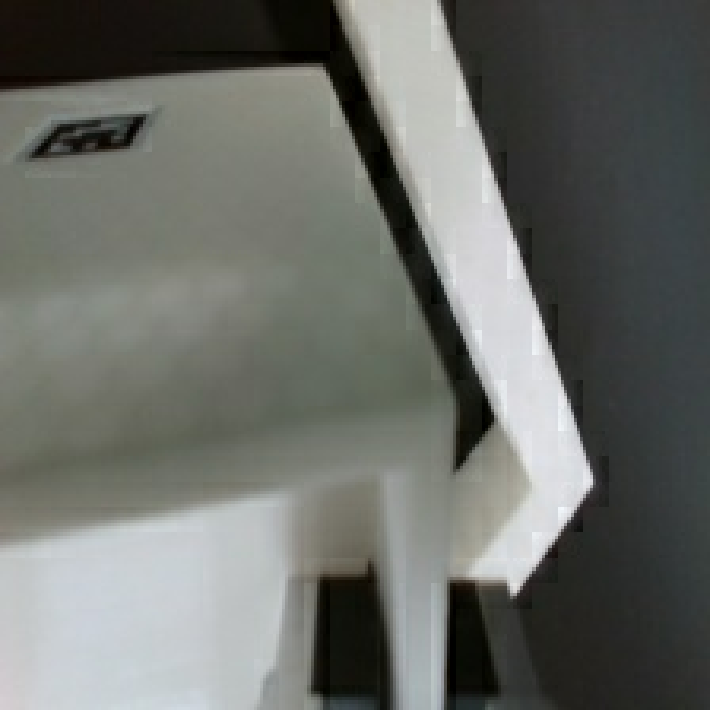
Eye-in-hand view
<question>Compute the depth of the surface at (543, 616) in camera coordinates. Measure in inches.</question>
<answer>9.7 in.</answer>
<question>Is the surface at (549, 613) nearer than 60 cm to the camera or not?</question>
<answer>Yes.</answer>
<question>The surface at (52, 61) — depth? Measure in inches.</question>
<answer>5.7 in.</answer>
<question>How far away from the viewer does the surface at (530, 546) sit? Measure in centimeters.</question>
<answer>19.3 cm.</answer>
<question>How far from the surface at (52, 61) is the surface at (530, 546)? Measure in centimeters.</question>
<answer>18.5 cm.</answer>
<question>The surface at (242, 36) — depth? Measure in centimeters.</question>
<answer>15.6 cm.</answer>
